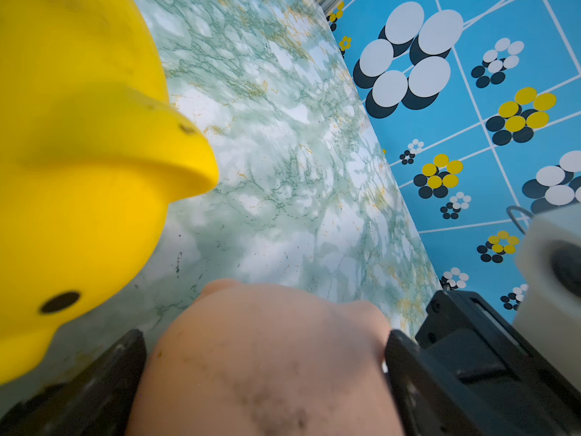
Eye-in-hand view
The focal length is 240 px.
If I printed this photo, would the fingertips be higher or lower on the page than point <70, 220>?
The fingertips are lower in the photo.

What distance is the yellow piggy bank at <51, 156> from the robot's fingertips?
Around 3.4 inches, I'd say.

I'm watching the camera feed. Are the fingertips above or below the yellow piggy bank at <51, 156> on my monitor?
In the photo, the fingertips are below the yellow piggy bank at <51, 156>.

